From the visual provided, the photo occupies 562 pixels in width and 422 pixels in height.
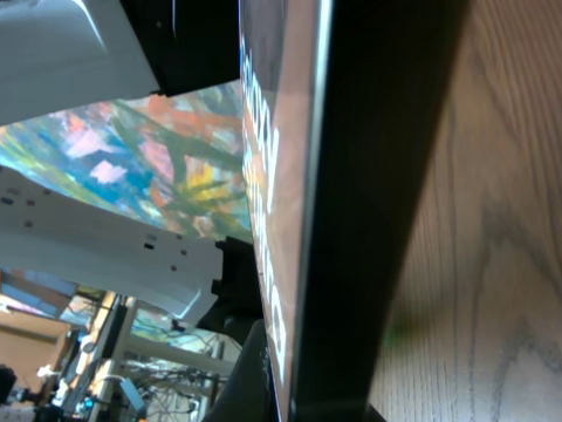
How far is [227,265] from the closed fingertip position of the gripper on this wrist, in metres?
0.250

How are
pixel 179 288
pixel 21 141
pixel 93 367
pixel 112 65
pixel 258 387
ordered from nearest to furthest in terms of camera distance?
pixel 258 387 → pixel 112 65 → pixel 179 288 → pixel 21 141 → pixel 93 367

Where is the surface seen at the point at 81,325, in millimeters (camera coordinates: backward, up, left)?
(-2854, -867, 1516)

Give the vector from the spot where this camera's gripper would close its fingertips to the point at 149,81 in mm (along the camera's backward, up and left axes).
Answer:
(-91, 98, 64)

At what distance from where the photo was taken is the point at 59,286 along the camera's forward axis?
1.827 m

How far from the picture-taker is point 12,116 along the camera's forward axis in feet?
0.651

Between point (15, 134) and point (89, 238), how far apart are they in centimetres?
106.7

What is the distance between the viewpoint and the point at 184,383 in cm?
219.2

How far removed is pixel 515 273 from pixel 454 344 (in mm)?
73

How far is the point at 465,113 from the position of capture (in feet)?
1.288

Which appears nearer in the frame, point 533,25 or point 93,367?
point 533,25

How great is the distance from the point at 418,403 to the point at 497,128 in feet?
0.832

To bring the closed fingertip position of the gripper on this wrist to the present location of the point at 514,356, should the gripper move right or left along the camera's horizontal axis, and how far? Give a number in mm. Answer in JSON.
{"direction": "right", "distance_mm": 165}

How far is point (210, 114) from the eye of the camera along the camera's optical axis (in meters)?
0.967

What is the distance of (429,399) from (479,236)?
141 millimetres

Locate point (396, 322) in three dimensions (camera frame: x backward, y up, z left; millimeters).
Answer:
(-367, -108, -111)

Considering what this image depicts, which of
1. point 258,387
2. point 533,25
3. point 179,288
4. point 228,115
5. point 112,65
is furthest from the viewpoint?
point 228,115

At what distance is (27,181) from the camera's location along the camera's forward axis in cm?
27.9

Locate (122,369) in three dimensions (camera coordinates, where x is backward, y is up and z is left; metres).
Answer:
(-1.288, -0.543, 0.543)

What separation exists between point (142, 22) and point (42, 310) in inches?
98.30

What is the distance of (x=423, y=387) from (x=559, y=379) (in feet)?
0.344

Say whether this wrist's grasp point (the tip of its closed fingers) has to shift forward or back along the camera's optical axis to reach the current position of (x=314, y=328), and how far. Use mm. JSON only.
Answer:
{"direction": "back", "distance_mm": 47}

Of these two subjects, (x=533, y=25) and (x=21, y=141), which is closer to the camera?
(x=533, y=25)

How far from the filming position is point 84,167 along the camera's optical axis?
119.5 centimetres

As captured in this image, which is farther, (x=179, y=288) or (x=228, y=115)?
(x=228, y=115)

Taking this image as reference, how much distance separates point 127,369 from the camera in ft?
4.251

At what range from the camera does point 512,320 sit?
277 mm
